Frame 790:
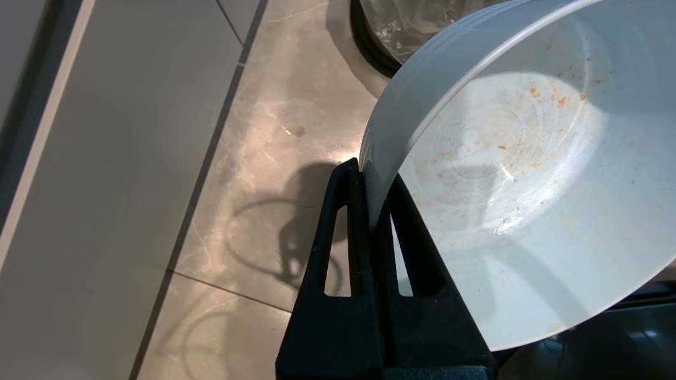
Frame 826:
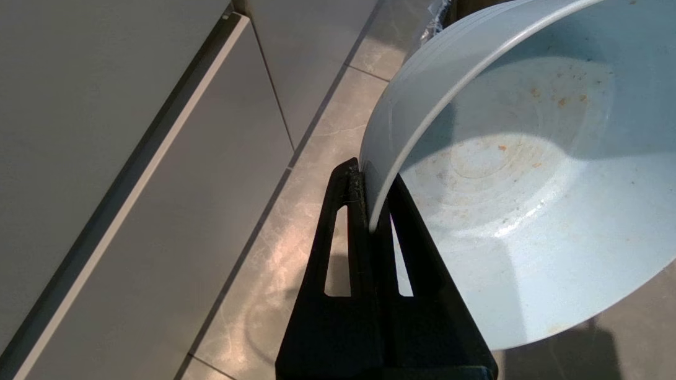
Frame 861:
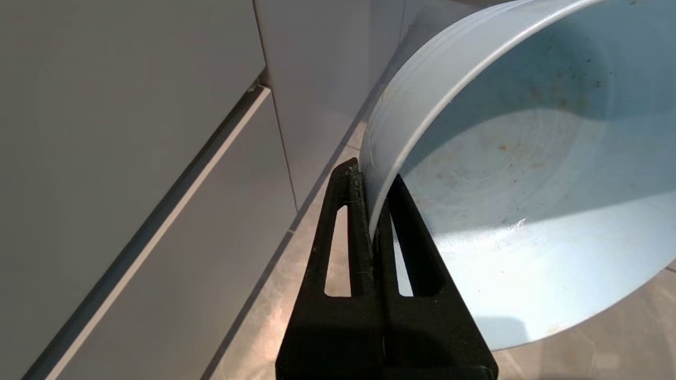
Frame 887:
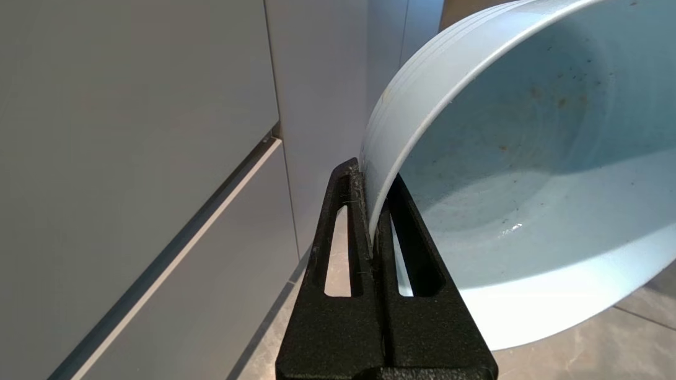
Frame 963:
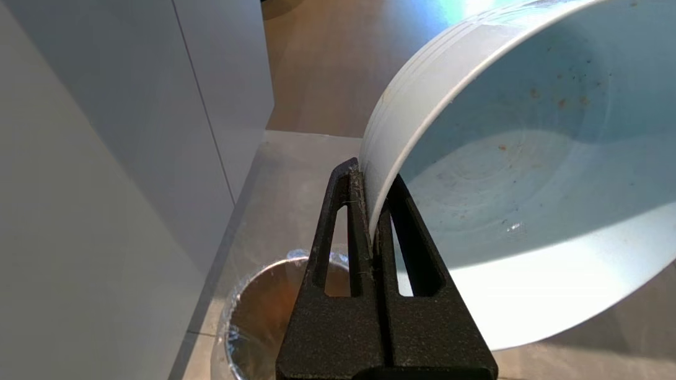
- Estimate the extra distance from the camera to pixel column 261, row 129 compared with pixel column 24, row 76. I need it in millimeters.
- 621 millimeters
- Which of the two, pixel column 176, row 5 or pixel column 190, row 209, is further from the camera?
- pixel column 190, row 209
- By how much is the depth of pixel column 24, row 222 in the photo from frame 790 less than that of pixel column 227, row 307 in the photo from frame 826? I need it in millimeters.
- 416 millimeters
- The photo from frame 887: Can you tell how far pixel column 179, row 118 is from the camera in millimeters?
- 327 millimeters
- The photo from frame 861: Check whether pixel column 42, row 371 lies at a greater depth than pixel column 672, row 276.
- no
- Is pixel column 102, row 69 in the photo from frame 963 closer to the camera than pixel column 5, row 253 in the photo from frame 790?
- no
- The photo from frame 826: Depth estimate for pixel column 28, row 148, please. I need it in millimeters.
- 192 millimeters
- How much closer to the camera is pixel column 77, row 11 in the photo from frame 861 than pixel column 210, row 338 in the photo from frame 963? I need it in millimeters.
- 539 millimeters
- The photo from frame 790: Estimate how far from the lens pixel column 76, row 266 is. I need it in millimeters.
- 305 millimeters
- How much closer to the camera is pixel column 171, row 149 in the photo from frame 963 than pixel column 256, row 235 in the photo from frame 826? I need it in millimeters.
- 150 millimeters
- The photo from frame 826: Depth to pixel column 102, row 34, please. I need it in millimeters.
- 204 millimeters
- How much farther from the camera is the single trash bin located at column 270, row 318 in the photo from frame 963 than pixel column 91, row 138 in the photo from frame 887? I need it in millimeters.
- 277 millimeters
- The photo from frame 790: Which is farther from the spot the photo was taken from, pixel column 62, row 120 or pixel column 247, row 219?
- pixel column 247, row 219
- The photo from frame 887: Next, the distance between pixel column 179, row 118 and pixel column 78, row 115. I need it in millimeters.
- 88 millimeters
